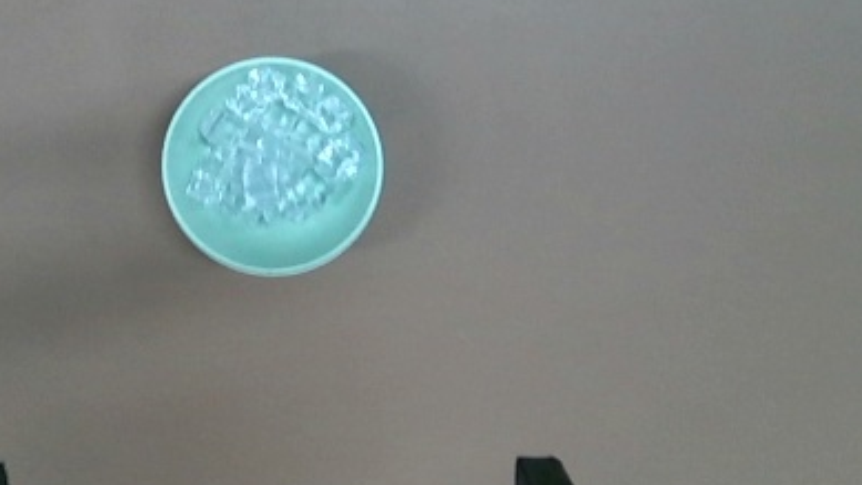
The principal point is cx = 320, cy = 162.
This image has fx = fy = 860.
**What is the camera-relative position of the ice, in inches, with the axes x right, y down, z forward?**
(-1.3, -0.4, 21.3)

